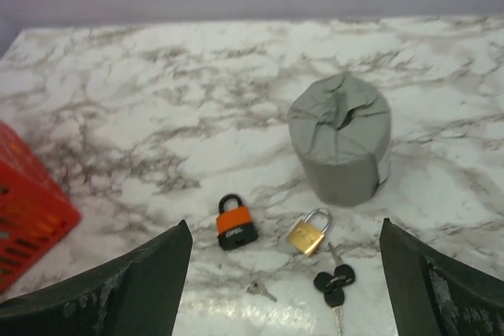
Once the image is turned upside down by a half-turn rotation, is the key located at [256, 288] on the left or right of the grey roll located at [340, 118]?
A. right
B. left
A
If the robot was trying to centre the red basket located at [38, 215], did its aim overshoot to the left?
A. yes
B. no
B
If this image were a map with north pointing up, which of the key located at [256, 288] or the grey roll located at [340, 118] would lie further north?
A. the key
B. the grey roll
B
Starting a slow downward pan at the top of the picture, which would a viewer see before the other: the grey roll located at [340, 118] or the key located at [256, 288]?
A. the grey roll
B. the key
A
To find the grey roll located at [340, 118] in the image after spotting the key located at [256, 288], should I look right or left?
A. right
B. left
A
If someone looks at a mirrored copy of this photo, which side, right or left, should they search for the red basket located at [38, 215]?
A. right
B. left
A
